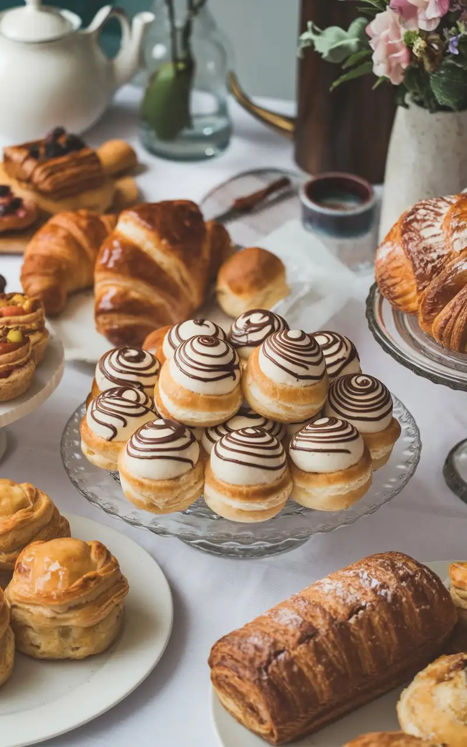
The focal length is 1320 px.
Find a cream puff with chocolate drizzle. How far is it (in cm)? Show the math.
Pixel: (161, 467)
Edges: (160, 418), (163, 513)
Span in the image = √((163 − 160)² + (513 − 418)²) = 95 px
Real span ≈ 6.2 cm
Depth = focal length × real span ÷ span in the image = 1320 × 6.2 ÷ 95 = 86.1 cm
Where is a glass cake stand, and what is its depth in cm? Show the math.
Pixel: (234, 532)
Edges: (91, 502), (408, 481)
Span in the image = √((408 − 91)² + (502 − 481)²) = 318 px
Real span ≈ 21.8 cm
Depth = focal length × real span ÷ span in the image = 1320 × 21.8 ÷ 318 = 90.5 cm
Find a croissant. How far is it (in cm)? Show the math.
Pixel: (151, 271)
Edges: (112, 342), (190, 202)
Span in the image = √((190 − 112)² + (342 − 202)²) = 160 px
Real span ≈ 14.0 cm
Depth = focal length × real span ÷ span in the image = 1320 × 14.0 ÷ 160 = 115.5 cm
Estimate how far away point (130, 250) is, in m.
1.149
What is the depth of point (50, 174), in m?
1.309
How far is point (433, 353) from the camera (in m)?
0.946
